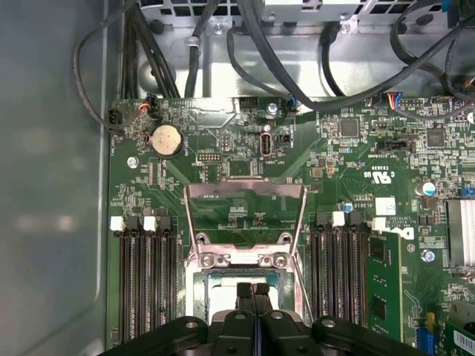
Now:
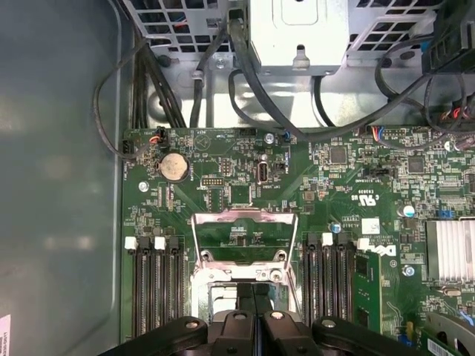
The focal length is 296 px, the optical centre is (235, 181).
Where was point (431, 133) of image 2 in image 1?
[452, 103]
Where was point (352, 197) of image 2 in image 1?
[365, 174]
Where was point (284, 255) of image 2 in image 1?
[289, 238]
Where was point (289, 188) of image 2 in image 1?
[294, 163]
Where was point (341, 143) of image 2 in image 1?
[352, 114]
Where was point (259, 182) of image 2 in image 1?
[261, 156]
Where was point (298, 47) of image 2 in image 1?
out of view
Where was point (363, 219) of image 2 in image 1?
[377, 199]
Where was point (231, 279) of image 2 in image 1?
[230, 265]
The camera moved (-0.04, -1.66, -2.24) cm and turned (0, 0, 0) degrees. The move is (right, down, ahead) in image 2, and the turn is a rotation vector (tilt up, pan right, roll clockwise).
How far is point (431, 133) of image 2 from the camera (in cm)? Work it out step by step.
In image 1: (452, 103)
Lens distortion: small
Corrected for the turn = (452, 103) rotated by (0, 0, 0) degrees = (452, 103)
Disparity in y = 103 - 133 = -30 px
Pixels from centre = 103 - 181 = -78 px
Depth = (focal length × move down - pixels from centre × move ahead) / disparity = (296 × (-1.66) - (-78) × (-2.24)) / (-30) = (-491.36 - 174.72) / (-30) = -666.08 / (-30) = 22.2 cm
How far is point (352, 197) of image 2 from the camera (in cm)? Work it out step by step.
In image 1: (365, 174)
Lens distortion: small
Corrected for the turn = (365, 174) rotated by (0, 0, 0) degrees = (365, 174)
Disparity in y = 174 - 197 = -23 px
Pixels from centre = 174 - 181 = -7 px
Depth = (focal length × move down - pixels from centre × move ahead) / disparity = (296 × (-1.66) - (-7) × (-2.24)) / (-23) = (-491.36 - 15.68) / (-23) = -507.04 / (-23) = 22.0 cm
